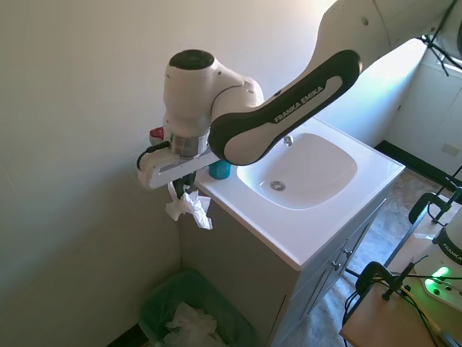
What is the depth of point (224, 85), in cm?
52.2
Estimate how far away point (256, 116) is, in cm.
46.1
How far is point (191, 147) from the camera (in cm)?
58.2
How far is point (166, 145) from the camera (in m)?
0.58
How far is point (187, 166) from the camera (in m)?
0.65
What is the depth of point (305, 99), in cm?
45.0
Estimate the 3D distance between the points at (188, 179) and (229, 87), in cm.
25.0
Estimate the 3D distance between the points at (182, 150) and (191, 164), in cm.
7.3
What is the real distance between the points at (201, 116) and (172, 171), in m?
0.15
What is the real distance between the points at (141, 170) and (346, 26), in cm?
42.5
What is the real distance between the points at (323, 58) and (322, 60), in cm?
0.2
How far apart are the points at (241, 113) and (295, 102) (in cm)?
8.3
